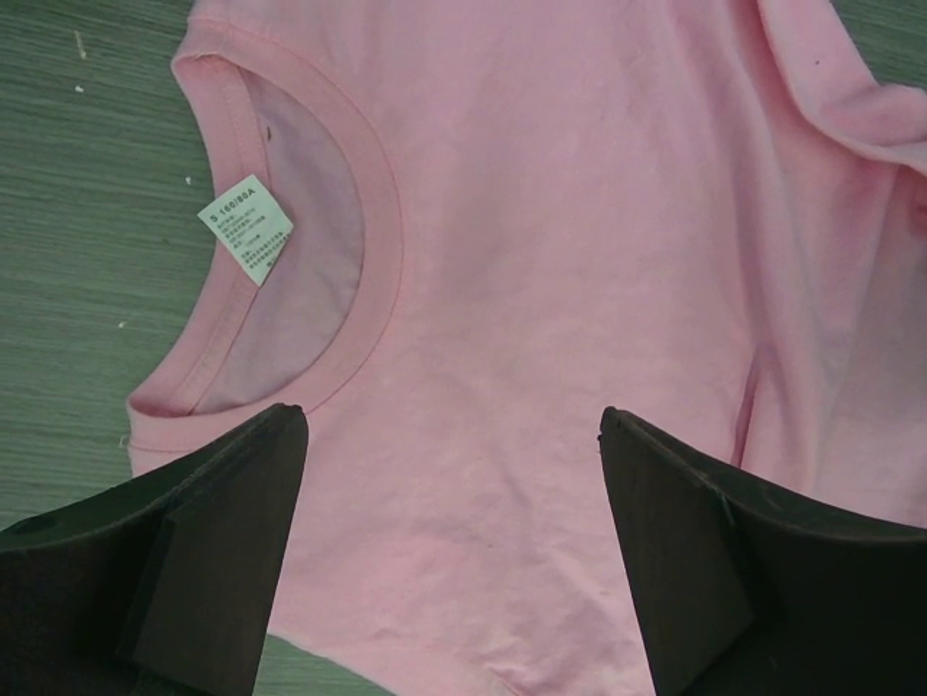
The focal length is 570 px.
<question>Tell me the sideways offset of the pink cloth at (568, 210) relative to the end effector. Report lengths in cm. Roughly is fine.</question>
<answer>Just about 6 centimetres to the right.</answer>
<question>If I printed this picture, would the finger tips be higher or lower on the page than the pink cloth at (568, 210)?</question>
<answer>The finger tips are lower in the picture.</answer>
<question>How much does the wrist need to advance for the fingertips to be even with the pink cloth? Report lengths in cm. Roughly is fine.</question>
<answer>Estimated 15 centimetres.</answer>
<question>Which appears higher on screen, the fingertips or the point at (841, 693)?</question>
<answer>The fingertips are higher in the picture.</answer>
